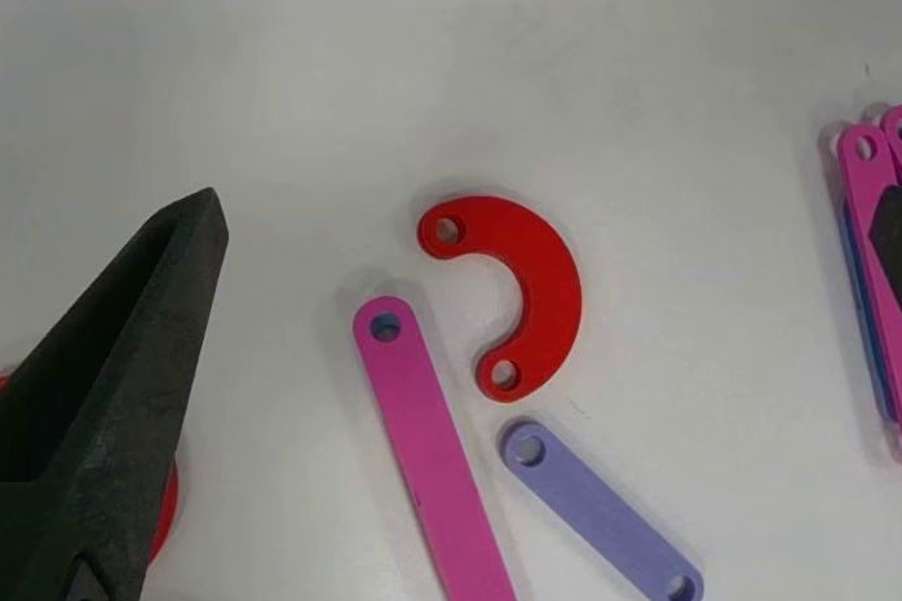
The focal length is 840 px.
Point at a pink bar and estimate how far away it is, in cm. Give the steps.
Location: (398, 366)
Endpoints: (415, 506), (475, 485)
Apparent size = √((475 - 415)² + (506 - 485)²) = 64 px
Actual size ≈ 2.0 cm
Depth = focal length · actual size / apparent size = 840 · 2.0 / 64 = 26.2 cm
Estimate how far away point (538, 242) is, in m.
0.276
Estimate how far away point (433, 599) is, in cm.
26.4
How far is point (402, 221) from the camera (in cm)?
27.2
